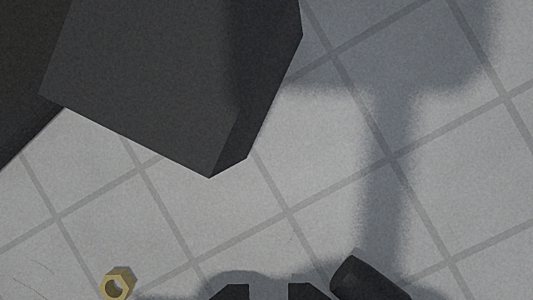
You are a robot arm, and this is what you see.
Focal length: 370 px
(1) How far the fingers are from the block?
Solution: Approx. 77mm
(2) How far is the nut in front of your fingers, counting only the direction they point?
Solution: Approx. 8mm
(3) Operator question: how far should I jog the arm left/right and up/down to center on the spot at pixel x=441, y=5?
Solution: Right: 51mm; up: 84mm
